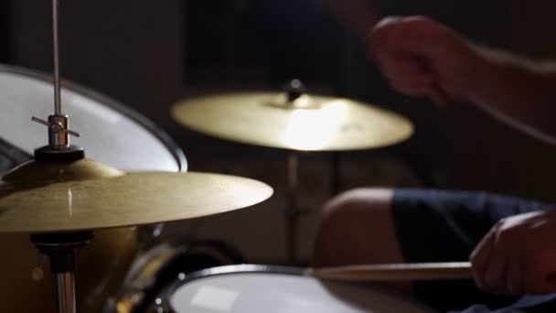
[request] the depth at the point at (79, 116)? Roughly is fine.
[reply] 1.9 m.
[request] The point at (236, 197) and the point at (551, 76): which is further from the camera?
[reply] The point at (551, 76).
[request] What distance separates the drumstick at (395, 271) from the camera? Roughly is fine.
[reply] 1.7 m.
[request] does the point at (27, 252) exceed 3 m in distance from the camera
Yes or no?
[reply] No.
